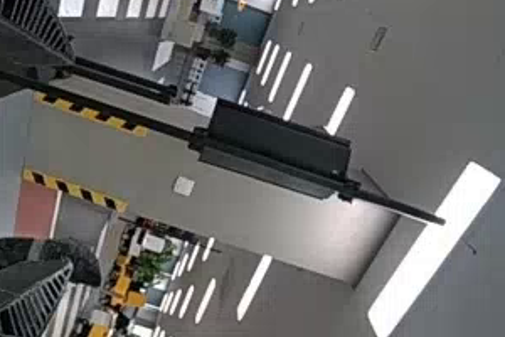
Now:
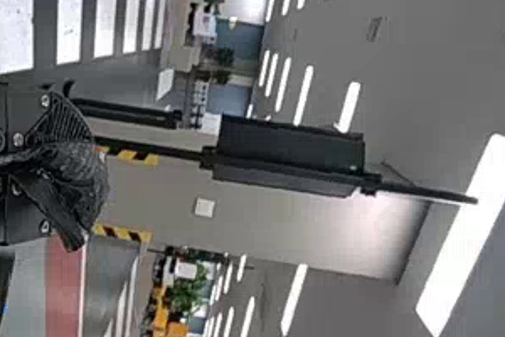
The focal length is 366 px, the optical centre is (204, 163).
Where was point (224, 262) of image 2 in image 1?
[192, 240]
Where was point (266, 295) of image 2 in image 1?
[228, 279]
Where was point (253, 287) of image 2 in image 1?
[216, 269]
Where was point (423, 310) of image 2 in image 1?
[374, 317]
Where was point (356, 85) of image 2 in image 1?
[350, 91]
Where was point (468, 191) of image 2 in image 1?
[438, 211]
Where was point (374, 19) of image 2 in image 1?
[381, 28]
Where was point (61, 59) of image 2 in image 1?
[63, 13]
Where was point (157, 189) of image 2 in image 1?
[140, 161]
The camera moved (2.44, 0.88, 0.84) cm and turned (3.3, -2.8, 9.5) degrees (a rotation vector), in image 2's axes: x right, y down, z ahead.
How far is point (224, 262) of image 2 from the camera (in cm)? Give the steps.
In image 1: (192, 240)
Lens distortion: small
Without the rotation = (192, 240) rotated by (-3.3, 2.8, -9.5) degrees = (225, 262)
Disparity in x = 225 - 224 = 1 px, too small to triangulate
Estimated depth ≈ 934.5 cm
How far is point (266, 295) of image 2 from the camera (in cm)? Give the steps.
In image 1: (228, 279)
Lens distortion: small
Without the rotation = (228, 279) rotated by (-3.3, 2.8, -9.5) degrees = (268, 296)
Disparity in x = 268 - 266 = 2 px, too small to triangulate
Estimated depth ≈ 636.0 cm
